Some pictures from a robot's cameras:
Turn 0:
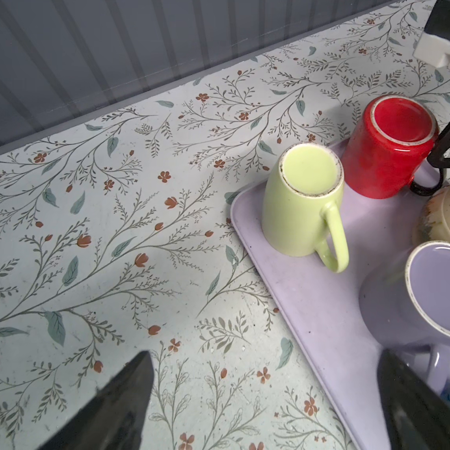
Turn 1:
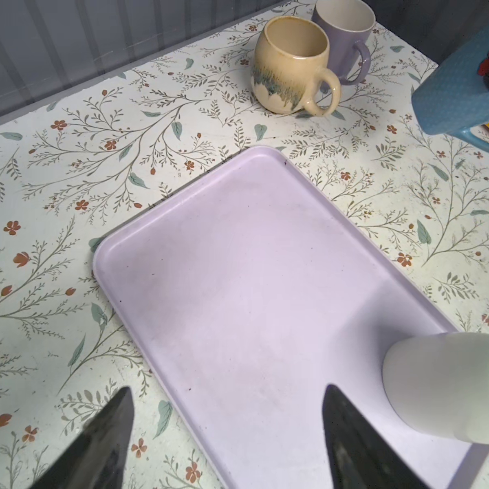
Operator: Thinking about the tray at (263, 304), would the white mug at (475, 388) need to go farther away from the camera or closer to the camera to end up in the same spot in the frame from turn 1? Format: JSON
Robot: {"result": "farther"}
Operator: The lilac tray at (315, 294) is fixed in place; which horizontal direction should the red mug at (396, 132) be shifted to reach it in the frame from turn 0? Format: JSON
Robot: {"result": "left"}
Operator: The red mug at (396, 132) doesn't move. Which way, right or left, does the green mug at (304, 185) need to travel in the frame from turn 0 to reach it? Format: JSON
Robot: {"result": "right"}
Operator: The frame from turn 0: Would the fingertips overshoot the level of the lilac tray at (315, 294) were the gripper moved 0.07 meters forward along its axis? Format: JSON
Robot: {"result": false}
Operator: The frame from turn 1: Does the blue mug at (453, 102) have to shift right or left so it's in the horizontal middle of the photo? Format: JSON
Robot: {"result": "left"}
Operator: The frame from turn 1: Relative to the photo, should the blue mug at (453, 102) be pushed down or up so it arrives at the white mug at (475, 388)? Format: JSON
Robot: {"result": "down"}
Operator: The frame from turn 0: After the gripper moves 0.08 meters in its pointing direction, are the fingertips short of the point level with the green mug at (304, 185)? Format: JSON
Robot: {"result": true}
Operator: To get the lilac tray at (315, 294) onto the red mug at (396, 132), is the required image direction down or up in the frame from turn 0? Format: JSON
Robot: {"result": "up"}
